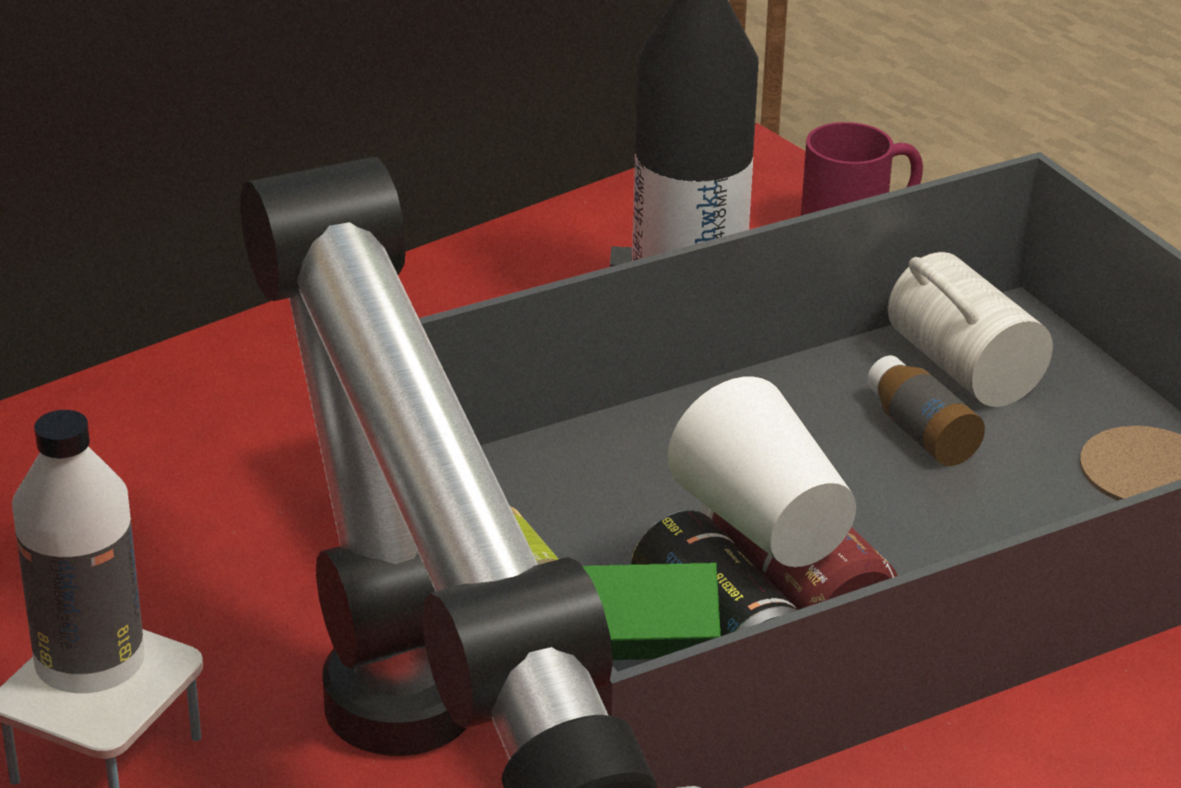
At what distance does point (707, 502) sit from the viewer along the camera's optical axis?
5.323 ft

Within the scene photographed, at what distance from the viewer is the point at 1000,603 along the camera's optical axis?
157.7cm

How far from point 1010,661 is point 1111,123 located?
250.4 centimetres

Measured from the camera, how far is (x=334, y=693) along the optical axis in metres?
1.561

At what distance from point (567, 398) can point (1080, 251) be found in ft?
1.374

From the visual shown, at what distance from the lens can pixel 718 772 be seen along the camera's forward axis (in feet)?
5.010

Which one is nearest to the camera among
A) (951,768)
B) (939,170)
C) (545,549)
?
(951,768)

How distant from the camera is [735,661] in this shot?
4.865 feet

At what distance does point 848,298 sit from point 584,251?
0.798 feet

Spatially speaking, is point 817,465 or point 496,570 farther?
point 817,465

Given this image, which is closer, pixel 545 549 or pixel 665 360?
pixel 545 549

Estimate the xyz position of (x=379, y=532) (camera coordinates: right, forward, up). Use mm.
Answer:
(-126, 1516, -83)

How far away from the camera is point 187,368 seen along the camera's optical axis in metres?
1.917

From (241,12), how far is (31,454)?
16.27 inches

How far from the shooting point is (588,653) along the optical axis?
133.0cm

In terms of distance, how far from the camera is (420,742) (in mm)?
1556

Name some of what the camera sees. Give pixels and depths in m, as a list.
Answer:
- bottle (926, 411): 1.814 m
- cup (761, 471): 1.577 m

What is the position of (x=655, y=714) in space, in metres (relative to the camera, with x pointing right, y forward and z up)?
(0.038, 1.472, -0.186)
